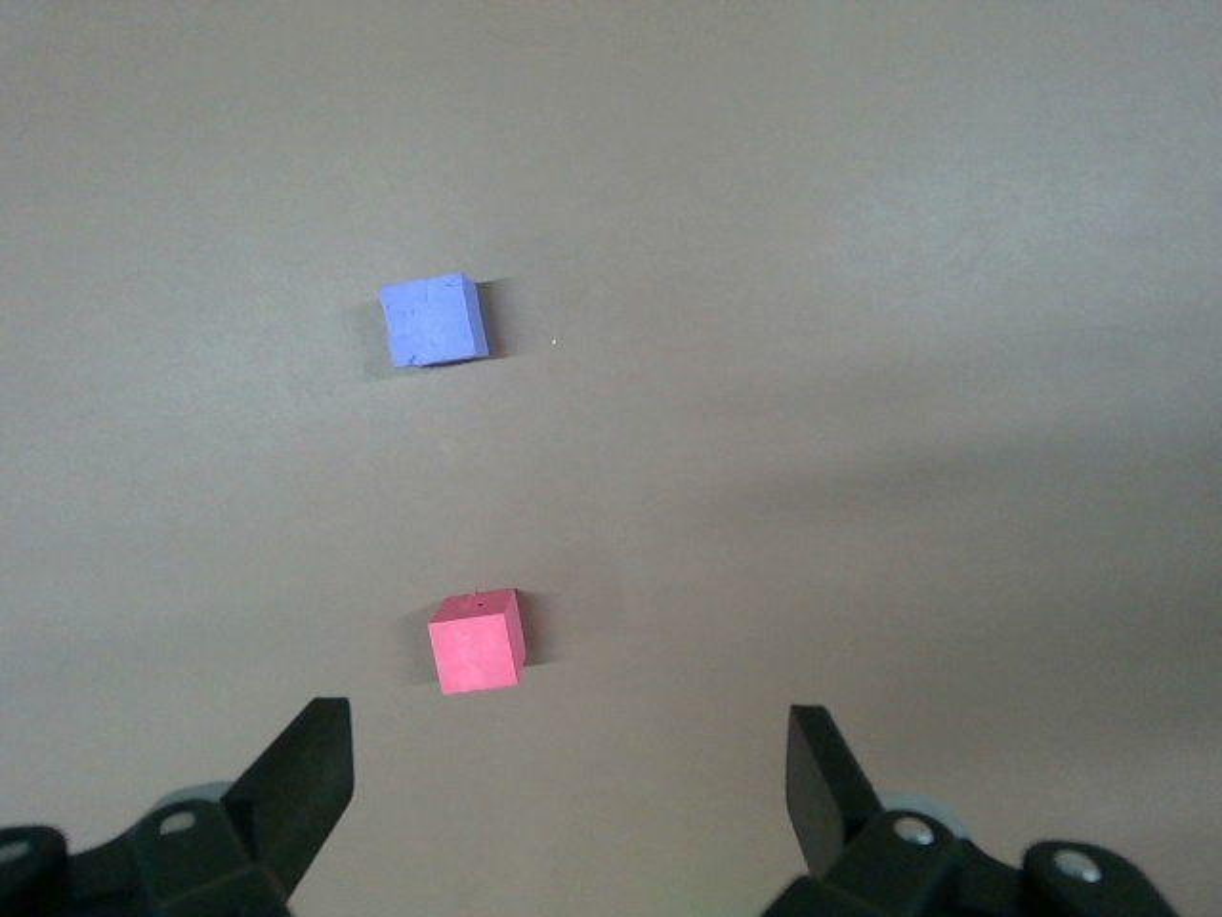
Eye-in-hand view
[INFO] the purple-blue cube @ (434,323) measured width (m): 0.07
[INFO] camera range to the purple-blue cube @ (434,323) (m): 0.53
